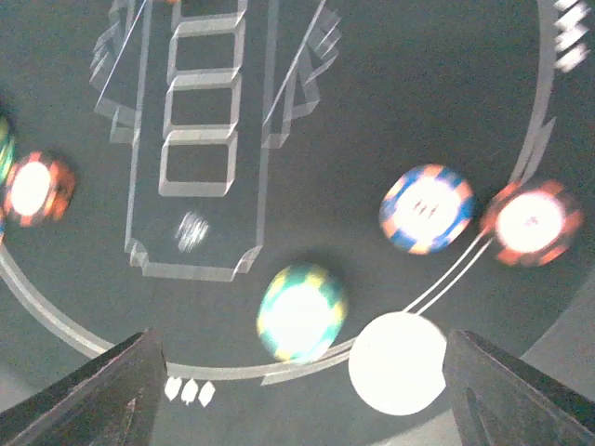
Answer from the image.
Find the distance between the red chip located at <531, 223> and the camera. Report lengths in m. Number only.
0.173
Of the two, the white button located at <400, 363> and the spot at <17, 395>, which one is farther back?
spot at <17, 395>
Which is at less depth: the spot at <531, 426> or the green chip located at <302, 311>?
spot at <531, 426>
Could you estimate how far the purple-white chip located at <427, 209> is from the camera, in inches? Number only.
7.1
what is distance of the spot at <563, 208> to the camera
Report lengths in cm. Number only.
17.4
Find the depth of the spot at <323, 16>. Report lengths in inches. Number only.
8.3
